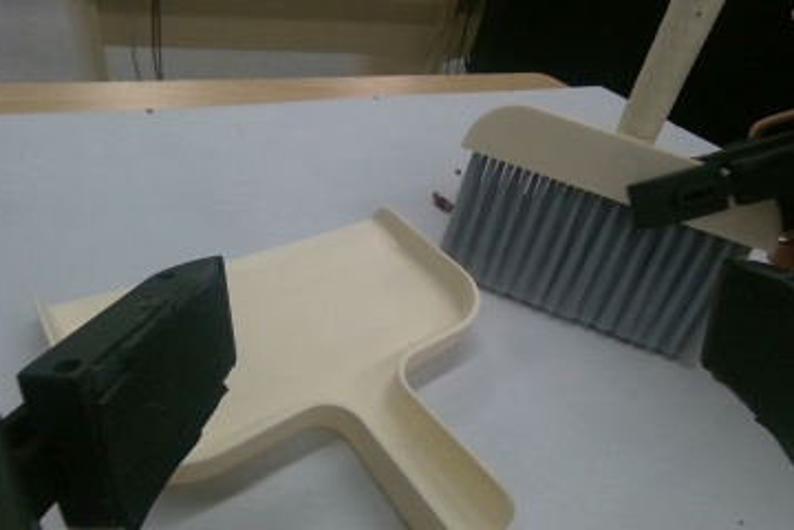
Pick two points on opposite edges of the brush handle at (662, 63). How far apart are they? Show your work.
Actual size ≈ 2.0 cm
Edge pixels: (646, 55), (686, 75)
Size in the image = √((686 - 646)² + (75 - 55)²) = 45 px
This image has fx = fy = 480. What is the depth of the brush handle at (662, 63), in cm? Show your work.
Distance from the camera = focal length × actual size / size in the image = 480 × 2.0 / 45 = 21.3 cm
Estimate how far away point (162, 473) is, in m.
0.068
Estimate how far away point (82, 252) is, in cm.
22.4
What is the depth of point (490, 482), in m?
0.170
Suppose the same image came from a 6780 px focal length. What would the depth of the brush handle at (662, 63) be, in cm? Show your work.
Distance from the camera = focal length × actual size / size in the image = 6780 × 2.0 / 45 = 301.3 cm
